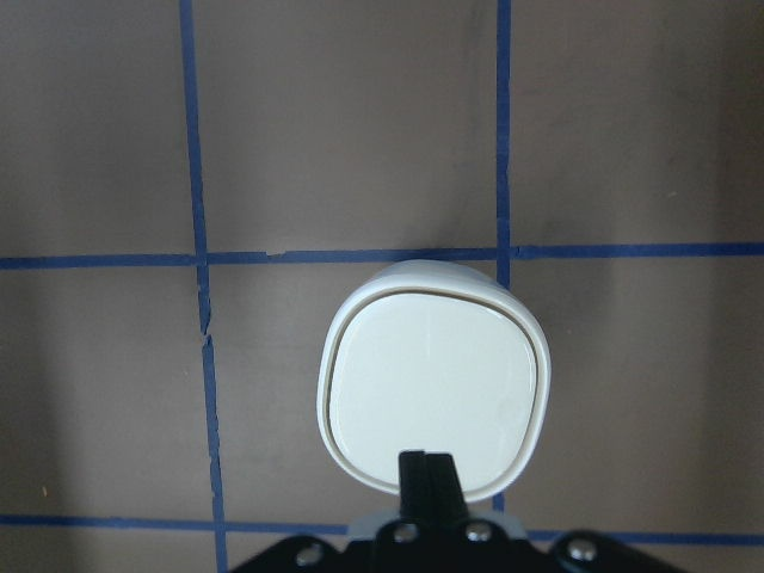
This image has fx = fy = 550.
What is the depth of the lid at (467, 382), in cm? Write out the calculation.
Actual size ≈ 12.8 cm
Opposite edges: (322, 367), (547, 391)
Size in the image = sqrt((547 - 322)^2 + (391 - 367)^2) = 226 px
Depth = focal length * actual size / size in the image = 550 * 12.8 / 226 = 31.2 cm
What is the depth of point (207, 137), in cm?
43.5
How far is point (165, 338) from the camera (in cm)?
46.8
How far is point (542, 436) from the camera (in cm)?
45.7
